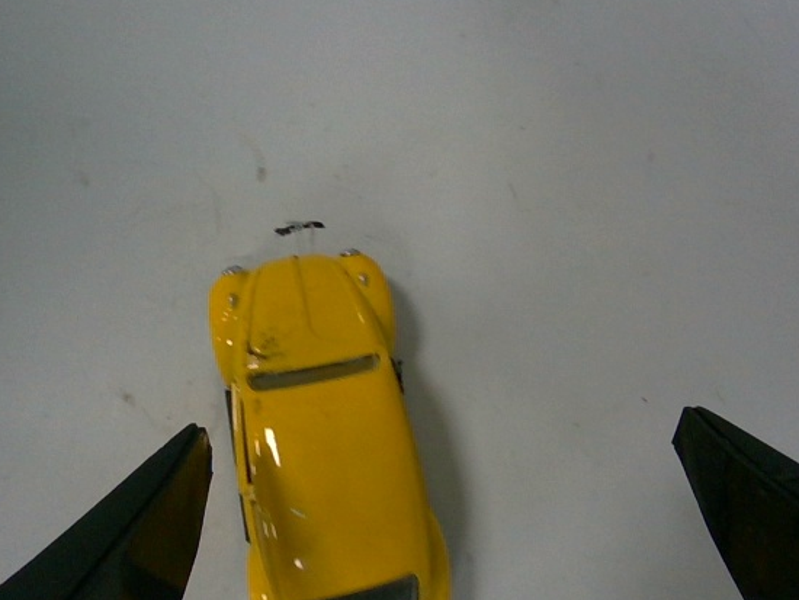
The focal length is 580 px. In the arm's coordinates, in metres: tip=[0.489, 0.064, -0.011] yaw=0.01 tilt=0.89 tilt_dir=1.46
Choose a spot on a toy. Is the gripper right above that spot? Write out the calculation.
Toy: pixel (347, 549)
Where the gripper would land: (392, 443)
Error right in the image ≈ -0.009 m
Error up in the image ≈ -0.021 m
Image right, in the arm's axes = (cos(yaw), sin(yaw)) = (cos(0.01), sin(0.01)) = (1.000, 0.010)
Image up, in the arm's axes = (-sin(yaw), cos(yaw)) = (-0.010, 1.000)
Move = error right × image right + error up × image up = -0.009 × (1.000, 0.010) + (-0.021) × (-0.010, 1.000) = (-0.009, -0.021) m
Target = tip + move = (0.489, 0.064) + (-0.009, -0.021) = (0.480, 0.043) m
Distance to move = √((-0.009)² + (-0.021)²) = 0.023 m
Lined up (within 0.02 m)? 0.023 ≥ 0.02, so no
